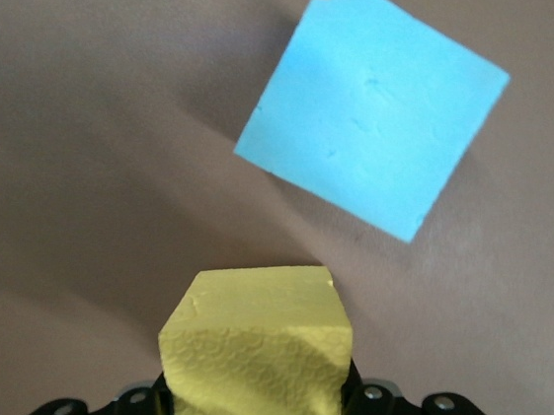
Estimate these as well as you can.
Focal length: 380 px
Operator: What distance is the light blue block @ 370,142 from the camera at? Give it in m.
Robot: 0.113
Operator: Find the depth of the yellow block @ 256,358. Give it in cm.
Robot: 11.4
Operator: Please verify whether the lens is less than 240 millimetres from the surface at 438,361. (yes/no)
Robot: yes
